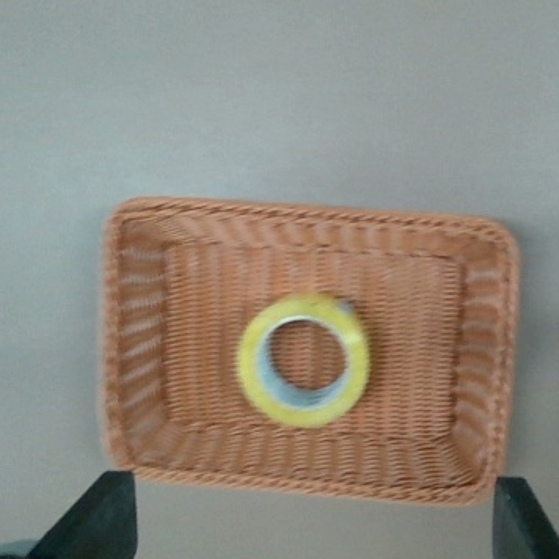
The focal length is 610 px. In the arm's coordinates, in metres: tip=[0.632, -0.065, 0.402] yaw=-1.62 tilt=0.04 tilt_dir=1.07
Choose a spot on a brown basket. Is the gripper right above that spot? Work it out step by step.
Brown basket: pixel (195, 266)
Spot straight below the gripper: (357, 322)
Error right in the image: about -0.151 m
Error up in the image: about 0.049 m
Image right, in the arm's axes = (cos(yaw), sin(yaw)) = (cos(-1.62), sin(-1.62)) = (-0.049, -0.999)
Image up, in the arm's axes = (-sin(yaw), cos(yaw)) = (0.999, -0.049)
Move = error right * image right + error up * image up = -0.151 * (-0.049, -0.999) + 0.049 * (0.999, -0.049) = (0.056, 0.148) m
New position = tip + move = (0.632, -0.065) + (0.056, 0.148) = (0.688, 0.083) m
Length of the move = sqrt(0.056^2 + 0.148^2) = 0.158 m
Lined up (within 0.02 m)? 0.158 >= 0.02, so no
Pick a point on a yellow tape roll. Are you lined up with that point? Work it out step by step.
Yellow tape roll: pixel (292, 405)
Spot straight below the gripper: (357, 322)
Error right in the image: about -0.057 m
Error up in the image: about -0.073 m
Image right, in the arm's axes = (cos(yaw), sin(yaw)) = (cos(-1.62), sin(-1.62)) = (-0.049, -0.999)
Image up, in the arm's axes = (-sin(yaw), cos(yaw)) = (0.999, -0.049)
Move = error right * image right + error up * image up = -0.057 * (-0.049, -0.999) + (-0.073) * (0.999, -0.049) = (-0.070, 0.061) m
New position = tip + move = (0.632, -0.065) + (-0.070, 0.061) = (0.562, -0.004) m
Length of the move = sqrt((-0.070)^2 + 0.061^2) = 0.093 m
Lined up (within 0.02 m)? 0.093 >= 0.02, so no
